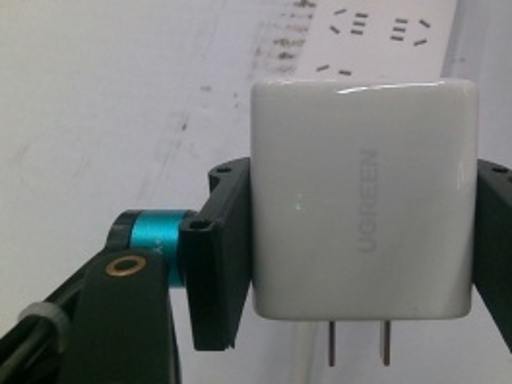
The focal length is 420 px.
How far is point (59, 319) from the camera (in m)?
0.069
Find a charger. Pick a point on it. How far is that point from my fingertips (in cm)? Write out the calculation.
Where the fingertips would meet: at (356, 214), depth ≈ 11.4 cm
Charger: at (363, 146), depth ≈ 9.3 cm
Ahead = object depth - fingertip depth = 9.3 - 11.4 = -2.1 cm
Right of the fingertips ≈ 0.0 cm
Down from the fingertips ≈ -1.6 cm
Total distance = √(ahead² + right² + down²) = √((-2.1)² + 0.0² + (-1.6)²) = 2.6 cm
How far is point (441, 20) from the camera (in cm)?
25.5
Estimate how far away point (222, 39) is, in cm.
30.9
